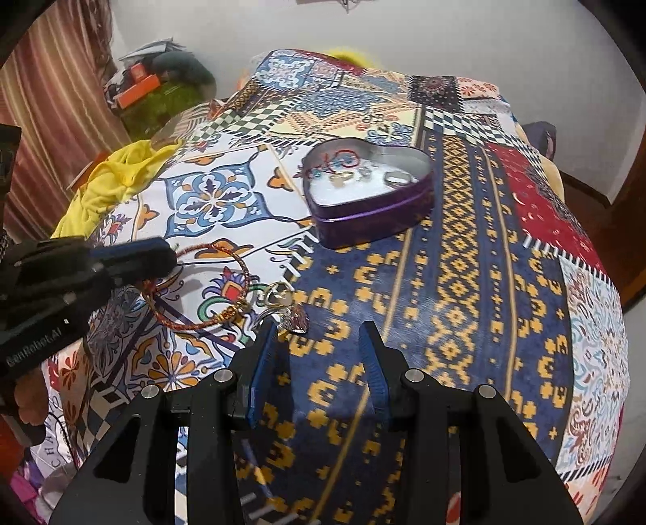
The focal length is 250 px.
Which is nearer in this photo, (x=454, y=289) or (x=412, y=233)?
(x=454, y=289)

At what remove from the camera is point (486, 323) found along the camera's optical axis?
10.7 cm

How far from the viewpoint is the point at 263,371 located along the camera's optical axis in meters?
0.08

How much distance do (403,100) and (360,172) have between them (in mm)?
219

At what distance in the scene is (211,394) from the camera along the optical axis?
0.217 ft

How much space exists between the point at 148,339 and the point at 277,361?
0.08m

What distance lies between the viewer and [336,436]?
3.69 inches

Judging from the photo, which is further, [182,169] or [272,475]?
[182,169]

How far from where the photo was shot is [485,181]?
0.575ft

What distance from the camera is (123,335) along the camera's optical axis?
11.8 centimetres

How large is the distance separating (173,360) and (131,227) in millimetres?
125

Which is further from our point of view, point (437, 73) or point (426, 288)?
point (437, 73)

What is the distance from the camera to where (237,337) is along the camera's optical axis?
0.14 metres

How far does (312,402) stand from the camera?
10.5 cm

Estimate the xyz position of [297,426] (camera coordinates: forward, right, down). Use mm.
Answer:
(98, -8, 73)

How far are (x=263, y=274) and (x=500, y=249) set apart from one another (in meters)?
0.16

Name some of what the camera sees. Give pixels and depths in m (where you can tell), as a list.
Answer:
- bracelet (210, 291)
- patchwork bedspread (464, 263): 0.134 m

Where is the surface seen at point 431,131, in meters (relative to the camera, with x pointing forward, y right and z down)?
(0.237, 0.136, -0.158)
